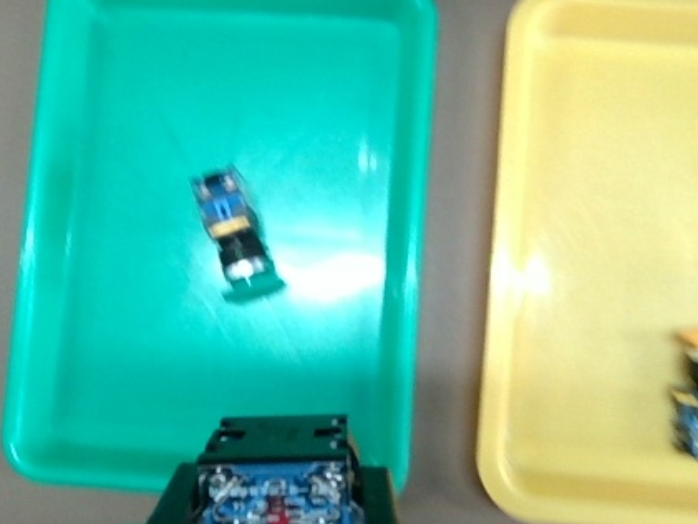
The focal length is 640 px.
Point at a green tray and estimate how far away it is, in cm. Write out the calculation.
Position in the image: (186, 70)
Opposite edges: (27, 218), (421, 243)
Apparent span = √((421 - 27)² + (243 - 218)²) = 395 px
Real span ≈ 24.9 cm
Distance = focal length × real span / apparent span = 640 × 24.9 / 395 = 40.3 cm
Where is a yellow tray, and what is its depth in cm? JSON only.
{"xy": [677, 160], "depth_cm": 41.5}
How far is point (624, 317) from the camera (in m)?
0.411
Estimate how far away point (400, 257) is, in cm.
40.6
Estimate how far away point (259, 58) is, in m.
0.430
